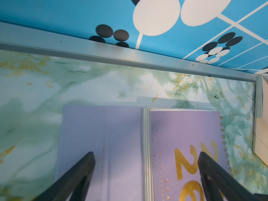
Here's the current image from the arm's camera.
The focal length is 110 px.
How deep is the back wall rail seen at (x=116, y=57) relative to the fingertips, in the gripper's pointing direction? Around 100 millimeters.
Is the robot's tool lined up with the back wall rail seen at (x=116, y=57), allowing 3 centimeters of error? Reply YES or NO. NO.
